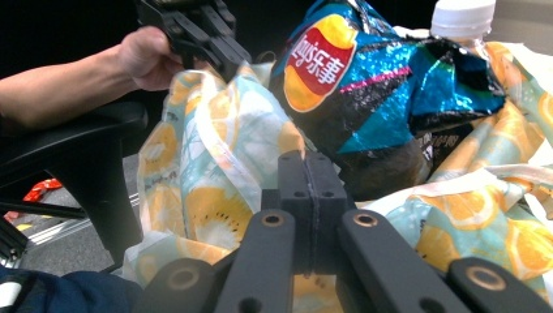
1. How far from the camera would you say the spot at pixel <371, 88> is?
14.5 centimeters
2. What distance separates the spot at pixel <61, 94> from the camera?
36.2 centimeters
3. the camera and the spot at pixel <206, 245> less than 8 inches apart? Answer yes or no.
yes
